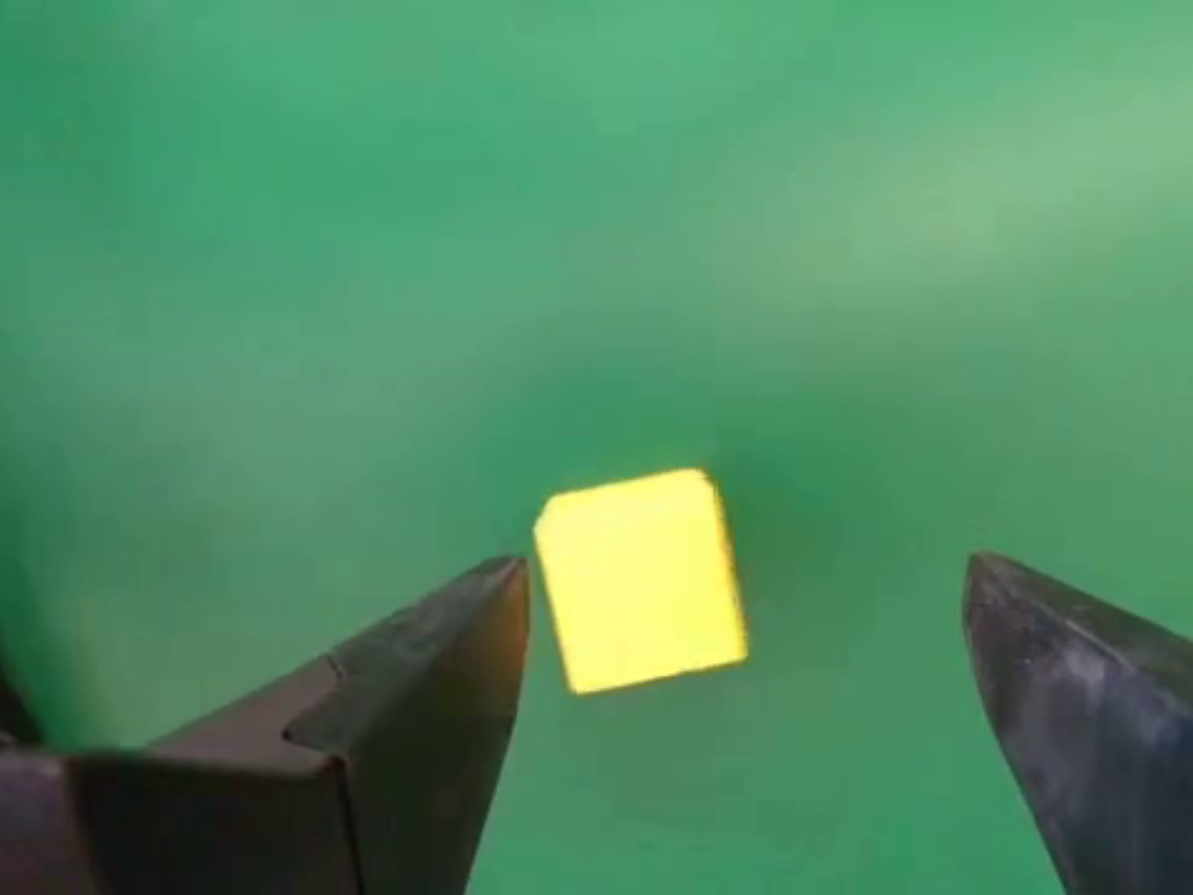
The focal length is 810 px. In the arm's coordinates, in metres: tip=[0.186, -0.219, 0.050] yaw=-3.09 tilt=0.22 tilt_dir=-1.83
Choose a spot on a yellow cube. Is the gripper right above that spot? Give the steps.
Yellow cube: at (639, 578)
Where the gripper would land: (728, 541)
Offset right in the image ≈ -0.015 m
Offset up in the image ≈ -0.006 m
Image right, in the arm's axes = (cos(yaw), sin(yaw)) = (cos(-3.09), sin(-3.09)) = (-0.999, -0.052)
Image up, in the arm's axes = (-sin(yaw), cos(yaw)) = (0.052, -0.999)
Move = offset right × image right + offset up × image up = -0.015 × (-0.999, -0.052) + (-0.006) × (0.052, -0.999) = (0.015, 0.007) m
Target = tip + move = (0.186, -0.219) + (0.015, 0.007) = (0.201, -0.212) m
Distance to move = √(0.015² + 0.007²) = 0.017 m
Lined up (within 0.02 m)? 0.017 < 0.02, so yes
